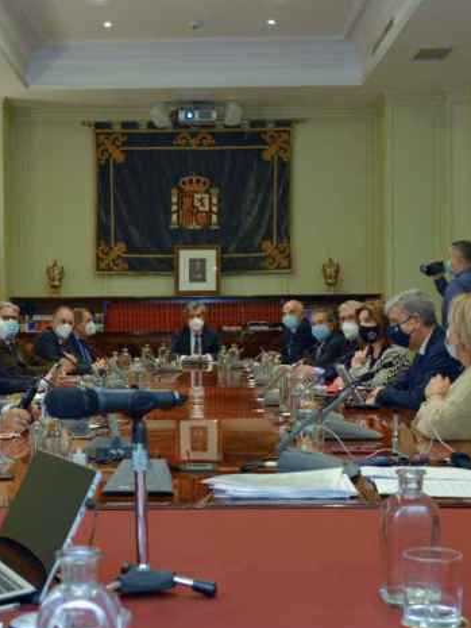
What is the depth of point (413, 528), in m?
1.448
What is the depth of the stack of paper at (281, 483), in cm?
214.1
